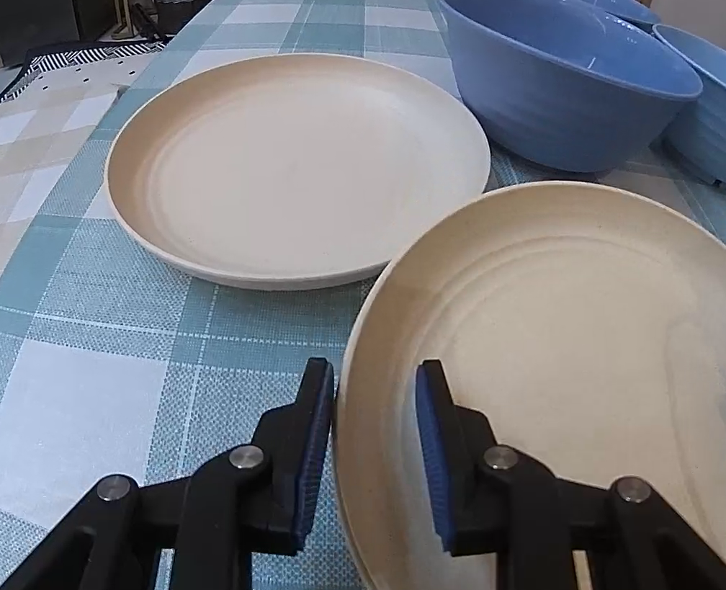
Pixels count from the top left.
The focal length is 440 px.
### Where along the depth axis is pixel 158,367, counting from the camera, in mm? Number only.
180

### distance from pixel 52,158 to pixel 53,237, in mm? Number only.
304

### Camera distance of pixel 411,580, in mm? Number only.
101

